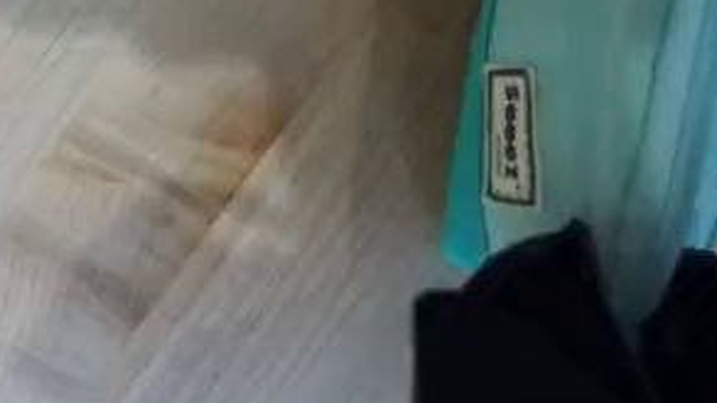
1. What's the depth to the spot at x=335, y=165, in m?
Roughly 0.254 m.
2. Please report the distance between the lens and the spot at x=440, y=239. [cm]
Approximately 26.0 cm.
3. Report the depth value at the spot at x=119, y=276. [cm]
The depth is 24.9 cm.
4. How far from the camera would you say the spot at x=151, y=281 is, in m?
Depth: 0.250 m.
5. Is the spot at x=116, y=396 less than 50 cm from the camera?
Yes.
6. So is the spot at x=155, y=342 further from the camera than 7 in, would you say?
Yes.
